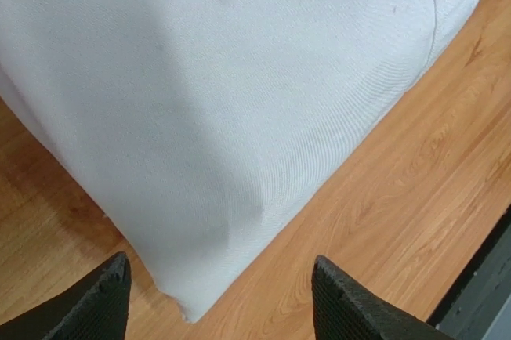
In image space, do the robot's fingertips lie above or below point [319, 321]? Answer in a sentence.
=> The robot's fingertips appear above point [319, 321] in the photo.
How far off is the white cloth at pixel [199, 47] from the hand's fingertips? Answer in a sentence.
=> I estimate 6 cm.
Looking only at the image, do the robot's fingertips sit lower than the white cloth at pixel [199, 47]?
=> Yes.
